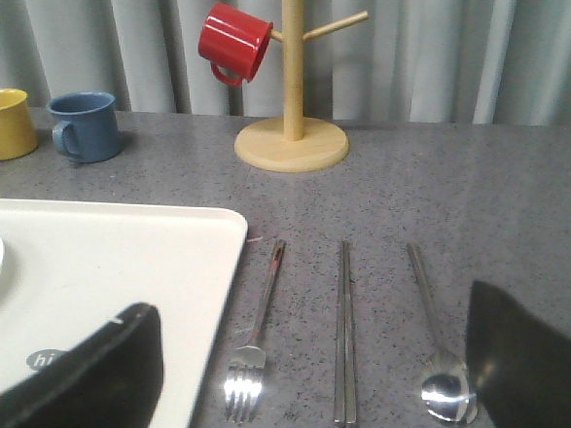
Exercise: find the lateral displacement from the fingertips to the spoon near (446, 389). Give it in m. right: 0.088 meters
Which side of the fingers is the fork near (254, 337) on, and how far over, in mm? left: 44 millimeters
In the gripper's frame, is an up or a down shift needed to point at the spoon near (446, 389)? down
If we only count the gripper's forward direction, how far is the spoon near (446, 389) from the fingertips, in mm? 160 millimeters
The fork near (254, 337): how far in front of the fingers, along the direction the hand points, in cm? 19.8 centimeters
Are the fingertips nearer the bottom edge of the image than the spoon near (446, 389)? no
